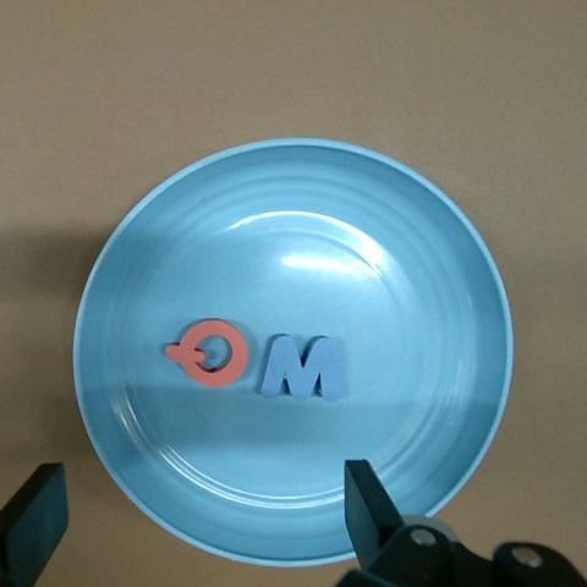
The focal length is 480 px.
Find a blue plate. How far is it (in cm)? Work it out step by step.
Position in the image: (312, 243)
Edge pixels: (97, 450), (486, 249)
Apparent size = √((486 - 97)² + (450 - 249)²) = 438 px
Real size ≈ 19.7 cm
Distance from the camera = focal length × real size / apparent size = 480 × 19.7 / 438 = 21.6 cm
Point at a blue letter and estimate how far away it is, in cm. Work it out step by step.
Position in the image: (323, 366)
Edge pixels: (267, 365), (343, 369)
Apparent size = √((343 - 267)² + (369 - 365)²) = 76 px
Real size ≈ 3.7 cm
Distance from the camera = focal length × real size / apparent size = 480 × 3.7 / 76 = 23.4 cm
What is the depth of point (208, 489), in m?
0.237
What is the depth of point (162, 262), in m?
0.224
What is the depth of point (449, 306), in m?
0.228
